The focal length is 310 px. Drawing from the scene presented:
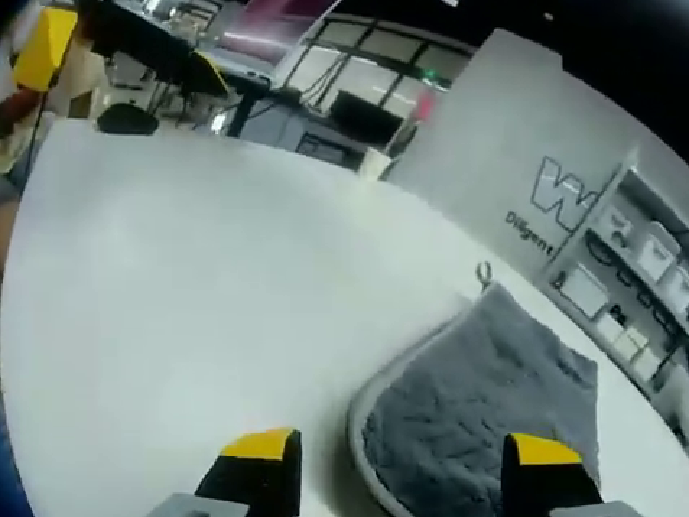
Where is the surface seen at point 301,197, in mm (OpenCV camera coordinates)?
(-60, -84, 411)

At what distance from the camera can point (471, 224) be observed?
258.8cm

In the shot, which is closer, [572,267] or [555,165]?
[572,267]

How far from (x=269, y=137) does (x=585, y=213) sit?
2640 mm

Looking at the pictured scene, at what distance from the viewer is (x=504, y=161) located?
2357 millimetres

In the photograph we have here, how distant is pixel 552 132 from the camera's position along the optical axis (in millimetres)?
2082

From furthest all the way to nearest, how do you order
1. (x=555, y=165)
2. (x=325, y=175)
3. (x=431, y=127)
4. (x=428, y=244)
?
1. (x=431, y=127)
2. (x=555, y=165)
3. (x=325, y=175)
4. (x=428, y=244)

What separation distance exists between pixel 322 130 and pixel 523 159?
171.8 centimetres

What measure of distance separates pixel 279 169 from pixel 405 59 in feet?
12.358

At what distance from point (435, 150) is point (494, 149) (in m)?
0.534

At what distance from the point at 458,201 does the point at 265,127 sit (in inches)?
69.30

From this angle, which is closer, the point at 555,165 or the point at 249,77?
the point at 249,77

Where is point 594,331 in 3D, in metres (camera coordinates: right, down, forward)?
(1.822, 0.491, 1.645)

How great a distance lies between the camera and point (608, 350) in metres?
1.571

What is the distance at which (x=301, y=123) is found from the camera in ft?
6.492

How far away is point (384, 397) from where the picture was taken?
141mm

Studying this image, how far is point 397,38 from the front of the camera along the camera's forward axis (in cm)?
328.7

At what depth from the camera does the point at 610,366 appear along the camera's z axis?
0.665 metres

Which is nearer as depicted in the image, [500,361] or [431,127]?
[500,361]

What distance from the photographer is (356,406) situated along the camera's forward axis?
0.122 meters

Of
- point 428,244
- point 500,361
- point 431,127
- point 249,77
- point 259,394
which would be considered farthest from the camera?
point 431,127

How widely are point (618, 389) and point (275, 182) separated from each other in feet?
2.976

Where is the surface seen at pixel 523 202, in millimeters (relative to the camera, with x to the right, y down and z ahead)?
(1533, -533, 2315)
